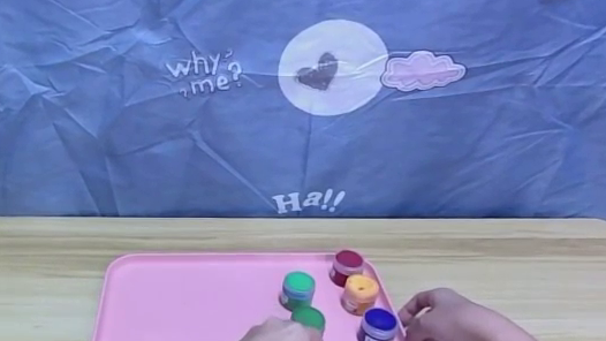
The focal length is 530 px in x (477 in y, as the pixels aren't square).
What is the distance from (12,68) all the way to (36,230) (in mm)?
237

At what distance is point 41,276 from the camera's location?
566mm

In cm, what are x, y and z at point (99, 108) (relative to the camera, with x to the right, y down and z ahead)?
(-23.7, -8.1, 59.4)

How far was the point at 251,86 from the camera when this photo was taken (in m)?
0.620

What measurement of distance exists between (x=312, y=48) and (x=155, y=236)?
320 millimetres

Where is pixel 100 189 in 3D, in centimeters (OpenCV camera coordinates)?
(-26.0, 2.9, 66.2)

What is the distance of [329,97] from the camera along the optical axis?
2.127ft

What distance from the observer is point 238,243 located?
2.184ft

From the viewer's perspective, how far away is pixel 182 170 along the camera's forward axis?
67.1 centimetres

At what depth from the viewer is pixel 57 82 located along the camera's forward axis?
555 millimetres

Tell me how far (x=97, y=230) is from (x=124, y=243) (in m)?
0.052

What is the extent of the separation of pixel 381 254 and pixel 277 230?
13.1 centimetres

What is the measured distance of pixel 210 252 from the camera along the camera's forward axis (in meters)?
0.634

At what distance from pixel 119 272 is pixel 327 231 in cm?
27.2

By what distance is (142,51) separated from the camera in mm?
564

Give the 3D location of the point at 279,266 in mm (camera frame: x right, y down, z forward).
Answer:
(-28, 121, 624)

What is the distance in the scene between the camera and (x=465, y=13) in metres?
0.606

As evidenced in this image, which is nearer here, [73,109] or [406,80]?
[73,109]

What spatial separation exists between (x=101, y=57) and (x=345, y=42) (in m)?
0.275
